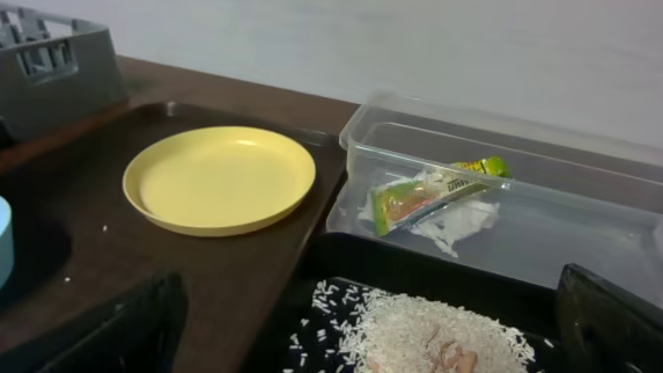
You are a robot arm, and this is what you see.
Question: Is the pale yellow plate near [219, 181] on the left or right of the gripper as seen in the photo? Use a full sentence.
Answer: To reach the pale yellow plate, the hand has to go left.

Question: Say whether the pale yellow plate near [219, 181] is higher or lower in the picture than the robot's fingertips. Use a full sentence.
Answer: In the picture, the pale yellow plate near [219, 181] appears higher than the robot's fingertips.

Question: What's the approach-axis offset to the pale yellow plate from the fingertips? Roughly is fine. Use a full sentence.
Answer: The along-axis distance from the fingertips to the pale yellow plate works out to 28 centimeters.

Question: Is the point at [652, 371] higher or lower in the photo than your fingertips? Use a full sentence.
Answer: The point at [652, 371] is lower in the photo.

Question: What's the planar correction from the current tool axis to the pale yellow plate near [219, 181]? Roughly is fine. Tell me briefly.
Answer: It's 15 centimeters left and 11 centimeters down.

